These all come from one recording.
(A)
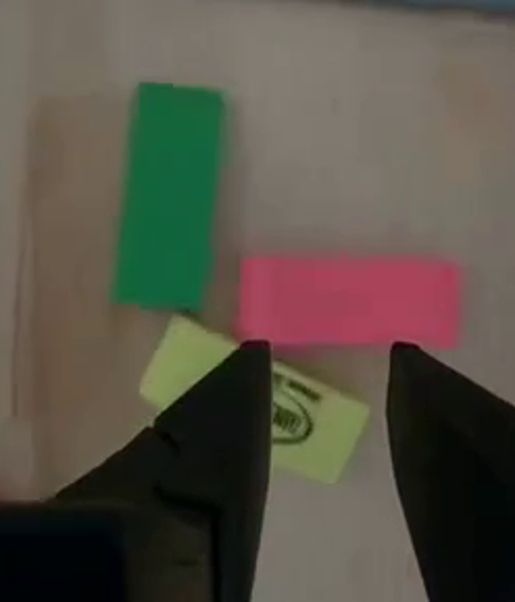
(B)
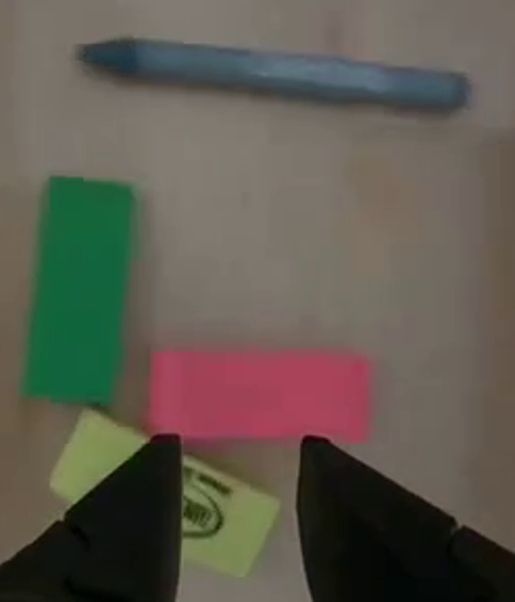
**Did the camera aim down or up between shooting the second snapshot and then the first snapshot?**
Down

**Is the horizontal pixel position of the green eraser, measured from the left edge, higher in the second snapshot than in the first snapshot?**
No

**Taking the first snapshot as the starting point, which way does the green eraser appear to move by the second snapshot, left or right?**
Left

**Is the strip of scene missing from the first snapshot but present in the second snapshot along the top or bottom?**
Top

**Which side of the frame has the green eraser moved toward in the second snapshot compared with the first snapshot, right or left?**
Left

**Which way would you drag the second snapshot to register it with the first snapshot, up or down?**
Up

